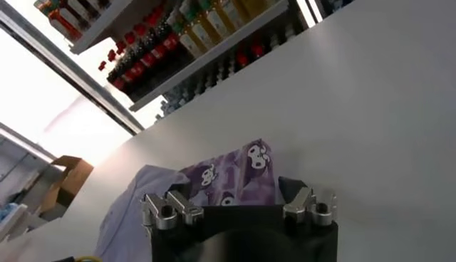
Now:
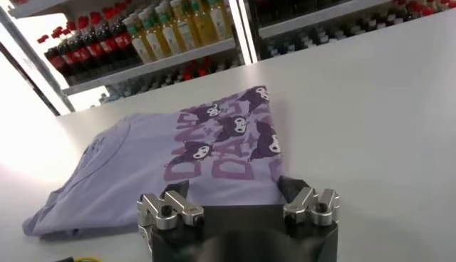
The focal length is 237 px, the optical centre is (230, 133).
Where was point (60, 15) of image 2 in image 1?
[108, 39]
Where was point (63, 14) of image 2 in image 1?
[110, 38]
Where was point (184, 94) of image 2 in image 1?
[274, 69]
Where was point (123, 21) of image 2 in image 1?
[166, 22]
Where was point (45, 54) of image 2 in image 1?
[108, 79]
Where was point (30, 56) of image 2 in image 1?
[93, 87]
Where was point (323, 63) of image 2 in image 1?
out of view
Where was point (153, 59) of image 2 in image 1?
[203, 51]
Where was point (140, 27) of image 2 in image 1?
[183, 22]
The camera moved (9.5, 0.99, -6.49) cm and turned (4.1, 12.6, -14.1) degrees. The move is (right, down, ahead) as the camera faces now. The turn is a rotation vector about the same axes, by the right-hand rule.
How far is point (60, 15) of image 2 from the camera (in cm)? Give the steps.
In image 1: (108, 39)
Lens distortion: small
Without the rotation = (108, 39) rotated by (-4.1, -12.6, 14.1) degrees = (68, 10)
Disparity in x = 68 - 60 = 8 px, too small to triangulate
Estimated depth ≈ 129.9 cm
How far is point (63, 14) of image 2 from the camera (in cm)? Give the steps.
In image 1: (110, 38)
Lens distortion: small
Without the rotation = (110, 38) rotated by (-4.1, -12.6, 14.1) degrees = (71, 10)
Disparity in x = 71 - 63 = 8 px, too small to triangulate
Estimated depth ≈ 128.7 cm
